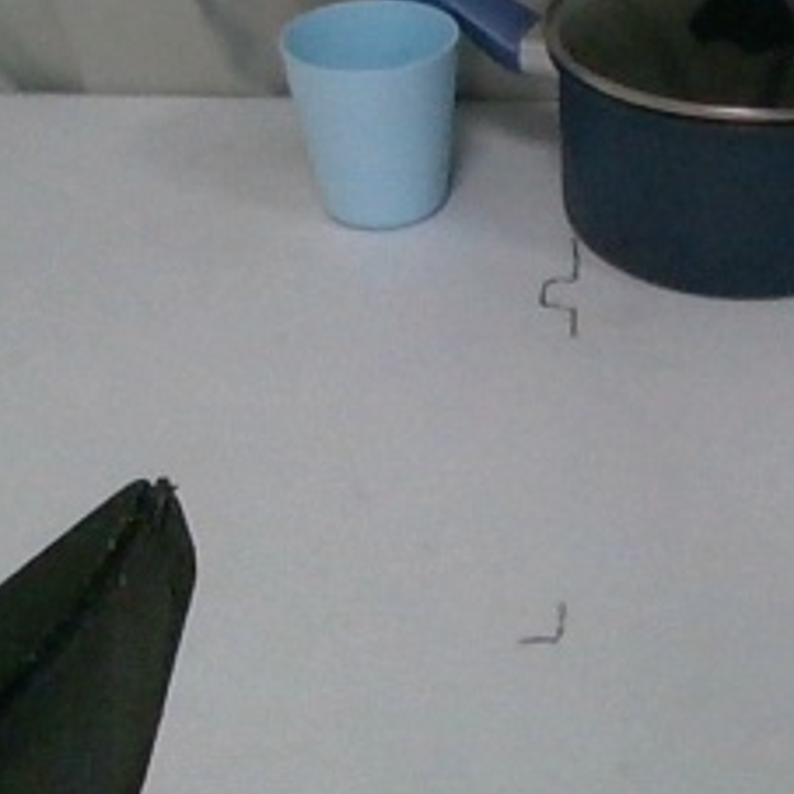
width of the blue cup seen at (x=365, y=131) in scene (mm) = 65
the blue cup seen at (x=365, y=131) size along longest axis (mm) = 102
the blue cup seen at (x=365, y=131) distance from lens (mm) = 589
